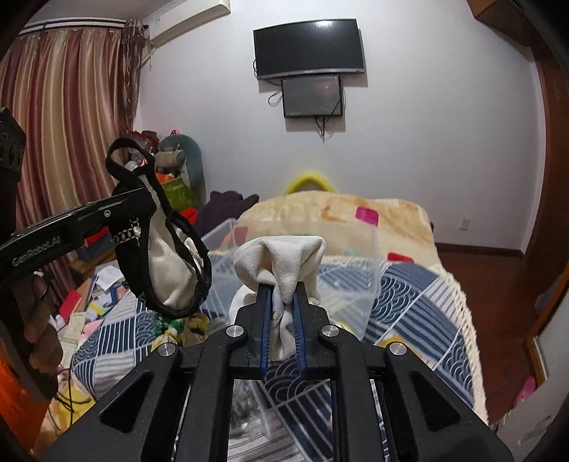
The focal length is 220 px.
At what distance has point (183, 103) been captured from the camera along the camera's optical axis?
1.532 metres

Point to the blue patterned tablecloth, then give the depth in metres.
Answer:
(420, 320), 0.202 metres

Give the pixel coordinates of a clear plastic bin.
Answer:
(349, 277)

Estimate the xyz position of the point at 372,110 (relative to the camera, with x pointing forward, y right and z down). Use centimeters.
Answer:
(119.3, 62.9, -84.0)

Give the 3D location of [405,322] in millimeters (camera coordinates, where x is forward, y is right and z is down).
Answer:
(206, 146, 98)

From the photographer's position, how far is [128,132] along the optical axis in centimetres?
155.5

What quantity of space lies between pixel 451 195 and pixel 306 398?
1737 mm

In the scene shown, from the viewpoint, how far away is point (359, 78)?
3.645ft

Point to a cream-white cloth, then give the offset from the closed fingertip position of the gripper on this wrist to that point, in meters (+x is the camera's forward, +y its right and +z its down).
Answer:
[285,263], offset (-0.021, 0.002, -0.023)

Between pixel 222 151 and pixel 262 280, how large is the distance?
1.760 metres

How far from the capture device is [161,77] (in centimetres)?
144.8

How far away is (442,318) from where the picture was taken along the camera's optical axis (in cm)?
19.8

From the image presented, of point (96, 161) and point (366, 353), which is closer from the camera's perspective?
point (366, 353)

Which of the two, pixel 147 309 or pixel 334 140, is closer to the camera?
pixel 147 309

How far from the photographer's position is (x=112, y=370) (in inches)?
7.30

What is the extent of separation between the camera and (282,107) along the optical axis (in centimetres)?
136.5

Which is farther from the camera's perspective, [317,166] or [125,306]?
[317,166]

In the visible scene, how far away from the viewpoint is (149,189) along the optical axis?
149 millimetres

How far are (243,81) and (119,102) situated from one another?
122.9 cm

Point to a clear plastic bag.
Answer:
(245,409)

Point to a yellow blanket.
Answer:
[341, 217]

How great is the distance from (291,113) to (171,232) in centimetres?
140.1
